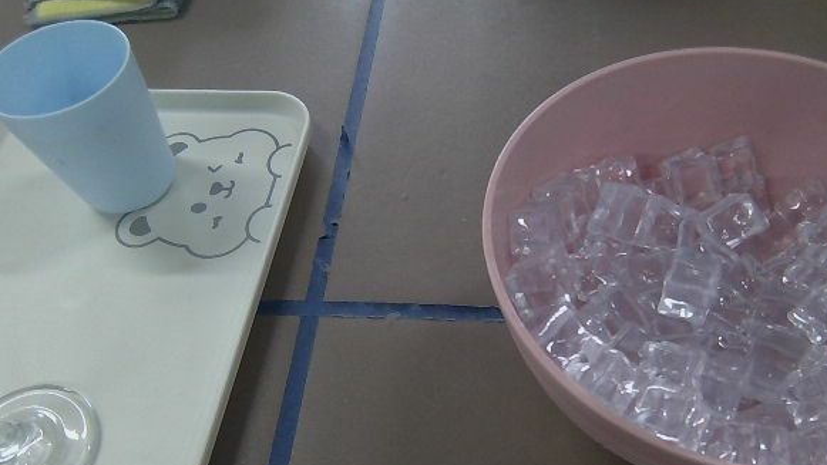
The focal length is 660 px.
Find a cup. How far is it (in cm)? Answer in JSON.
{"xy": [96, 124], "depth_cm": 34.2}
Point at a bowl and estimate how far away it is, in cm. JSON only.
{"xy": [820, 121], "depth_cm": 30.2}
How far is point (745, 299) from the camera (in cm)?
29.1
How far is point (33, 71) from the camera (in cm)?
36.1
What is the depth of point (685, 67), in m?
0.30
